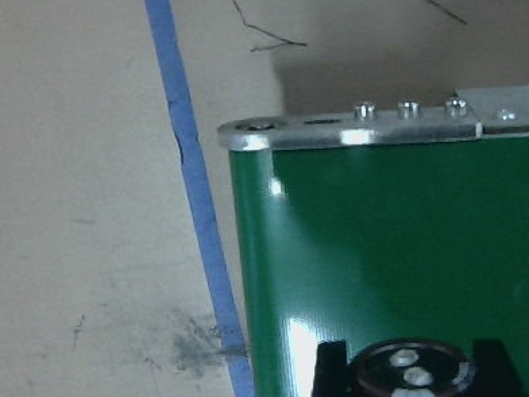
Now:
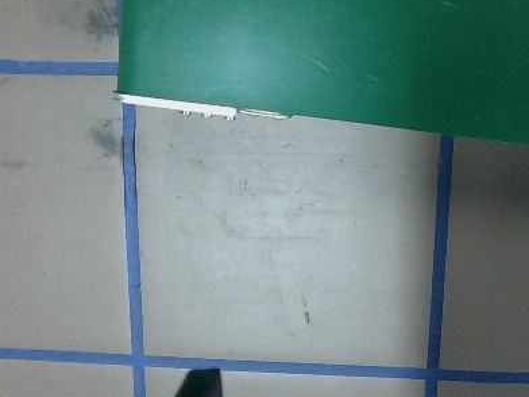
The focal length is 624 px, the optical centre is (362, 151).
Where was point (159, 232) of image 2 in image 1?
out of view
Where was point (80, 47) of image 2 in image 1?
[171, 391]
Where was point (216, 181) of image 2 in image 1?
out of view
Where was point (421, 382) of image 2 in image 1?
out of view
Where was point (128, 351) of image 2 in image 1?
out of view
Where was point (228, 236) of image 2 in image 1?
out of view
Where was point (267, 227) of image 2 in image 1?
out of view
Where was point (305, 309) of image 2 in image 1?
out of view
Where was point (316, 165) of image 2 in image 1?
out of view
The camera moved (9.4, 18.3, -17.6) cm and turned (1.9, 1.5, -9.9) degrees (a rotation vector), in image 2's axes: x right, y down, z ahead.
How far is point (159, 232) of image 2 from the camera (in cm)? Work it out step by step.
Match in image 1: out of view, so can't triangulate
Depth ≈ 49.1 cm
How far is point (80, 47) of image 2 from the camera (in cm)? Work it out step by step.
Match in image 1: (171, 391)
Lens distortion: small
With the camera's turn undone = (171, 391) rotated by (-1.9, -1.5, 9.9) degrees = (109, 378)
Shift in y = 378 - 47 = 331 px
Pixels from centre = 378 - 151 = 227 px
Depth = (focal length * move down - pixels from centre * move ahead) / shift = (624 * 18.3 - 227 * (-17.6)) / 331 = (11419.2 - (-3995.2)) / 331 = 15414.4 / 331 = 46.6 cm
